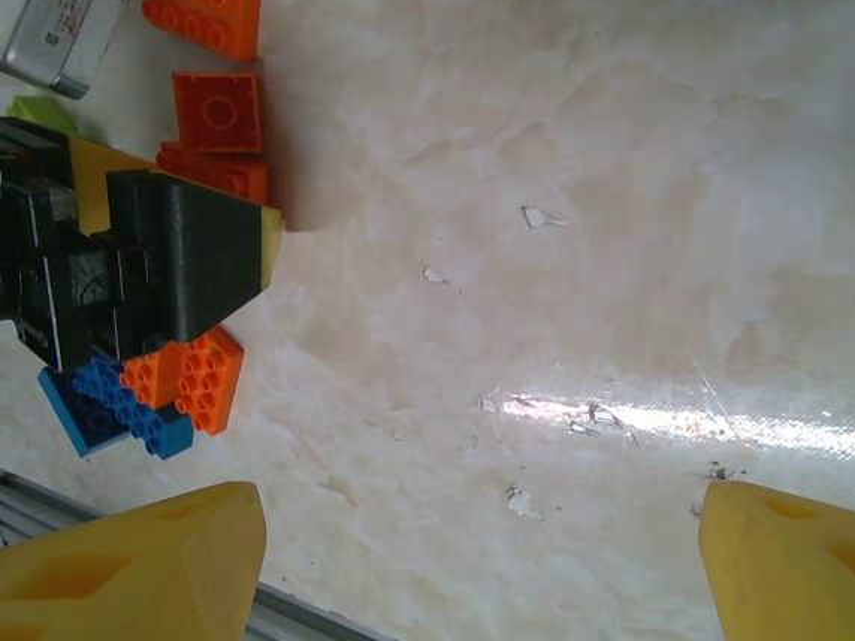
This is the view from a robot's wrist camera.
In a Ken Burns effect going from the orange brick seen at (204, 5) to the lime green lego seen at (45, 109), does the view drift right or left?

left

As a shutter curtain closes across the frame starting from the left, which is hidden last, the orange brick seen at (204, 5) or the lime green lego seen at (45, 109)?

the orange brick

If y coordinates were measured upward from the bottom edge of the photo, which of the orange brick seen at (204, 5) or the lime green lego seen at (45, 109) would have the smaller y?

the lime green lego

